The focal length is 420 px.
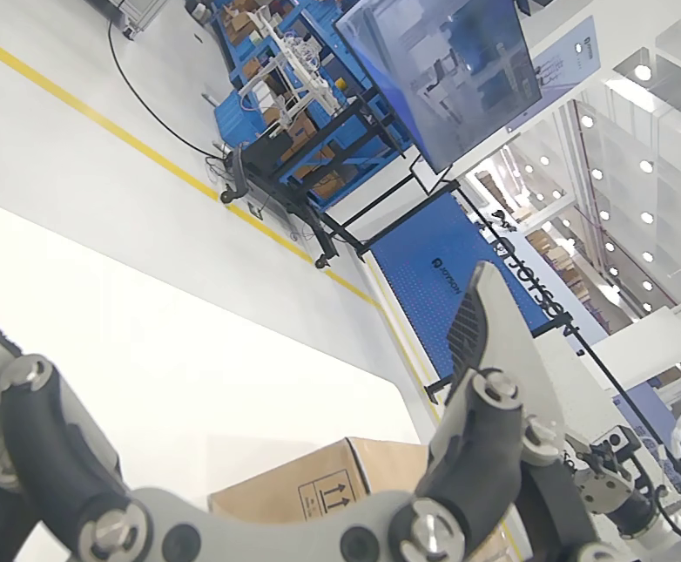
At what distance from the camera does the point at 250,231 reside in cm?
243.0

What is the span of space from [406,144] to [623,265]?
4.987 meters

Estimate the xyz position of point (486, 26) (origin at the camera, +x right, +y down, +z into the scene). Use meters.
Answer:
(0.778, -1.343, 2.218)

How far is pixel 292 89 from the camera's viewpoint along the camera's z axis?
9.519 feet

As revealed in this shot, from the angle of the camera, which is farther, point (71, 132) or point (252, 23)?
point (252, 23)

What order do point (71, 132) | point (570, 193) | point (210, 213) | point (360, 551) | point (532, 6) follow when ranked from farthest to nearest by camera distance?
point (570, 193) > point (532, 6) > point (210, 213) > point (71, 132) > point (360, 551)

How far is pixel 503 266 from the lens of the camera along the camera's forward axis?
3.470m

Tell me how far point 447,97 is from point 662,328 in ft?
13.886

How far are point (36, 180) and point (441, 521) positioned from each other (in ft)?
5.180

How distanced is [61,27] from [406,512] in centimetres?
263.1

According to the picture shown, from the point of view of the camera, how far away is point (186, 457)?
1.287ft

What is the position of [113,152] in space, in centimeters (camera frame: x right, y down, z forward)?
(-99.6, -56.4, 168.0)

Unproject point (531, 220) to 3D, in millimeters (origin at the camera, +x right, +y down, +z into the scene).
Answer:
(2602, -830, 6074)

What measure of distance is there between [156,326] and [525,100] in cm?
296.8

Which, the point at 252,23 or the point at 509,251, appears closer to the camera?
the point at 509,251

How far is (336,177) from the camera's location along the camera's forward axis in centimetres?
340.7

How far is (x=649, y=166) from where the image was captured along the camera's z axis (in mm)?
5342

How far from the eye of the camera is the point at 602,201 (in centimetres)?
635.0

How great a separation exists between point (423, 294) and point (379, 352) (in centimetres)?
88.4

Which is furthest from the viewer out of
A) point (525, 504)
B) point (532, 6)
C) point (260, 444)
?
point (532, 6)

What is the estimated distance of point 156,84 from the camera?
2.456 m

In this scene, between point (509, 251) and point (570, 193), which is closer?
point (509, 251)

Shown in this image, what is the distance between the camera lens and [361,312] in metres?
3.276
